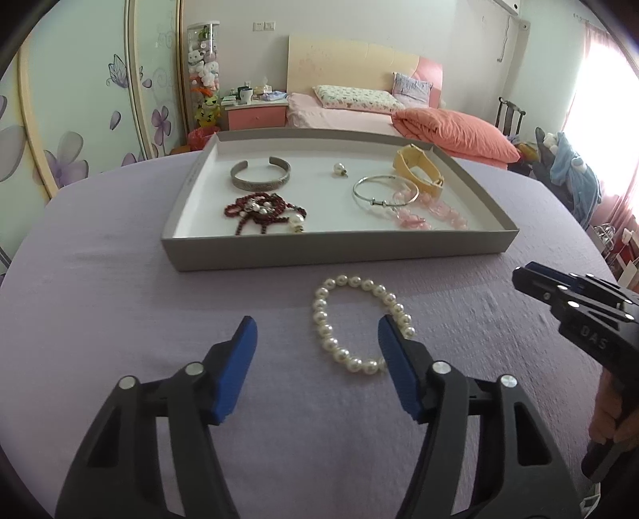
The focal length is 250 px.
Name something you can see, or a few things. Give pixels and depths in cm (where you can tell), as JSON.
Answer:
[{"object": "pearl stud", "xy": [340, 170], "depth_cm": 27.1}, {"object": "silver cuff", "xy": [260, 175], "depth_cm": 26.1}, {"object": "grey tray", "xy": [340, 250], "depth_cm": 17.3}, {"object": "silver bangle", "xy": [383, 192]}, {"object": "pink nightstand", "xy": [256, 112], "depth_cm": 151.7}, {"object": "bed", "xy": [399, 116], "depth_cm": 131.2}]

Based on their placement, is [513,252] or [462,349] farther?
[513,252]

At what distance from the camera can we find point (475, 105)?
198.4 centimetres

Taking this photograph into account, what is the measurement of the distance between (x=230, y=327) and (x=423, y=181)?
243 mm

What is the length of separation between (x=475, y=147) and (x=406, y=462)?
4.616 feet

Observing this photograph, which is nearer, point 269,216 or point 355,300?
point 355,300

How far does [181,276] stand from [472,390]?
190 millimetres

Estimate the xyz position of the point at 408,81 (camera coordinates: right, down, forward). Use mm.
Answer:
(786, -1566, 1615)

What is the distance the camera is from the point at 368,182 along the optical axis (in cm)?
27.1

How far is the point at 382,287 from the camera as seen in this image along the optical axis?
168mm

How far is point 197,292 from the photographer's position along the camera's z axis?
159 millimetres

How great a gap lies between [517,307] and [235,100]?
198.9 centimetres

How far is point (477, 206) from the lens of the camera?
0.254m

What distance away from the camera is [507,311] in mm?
169

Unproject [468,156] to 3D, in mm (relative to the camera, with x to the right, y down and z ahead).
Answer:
(816, -566, 1063)

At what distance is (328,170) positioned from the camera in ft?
0.916

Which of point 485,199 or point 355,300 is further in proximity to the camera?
point 485,199

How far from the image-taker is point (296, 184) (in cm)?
25.3
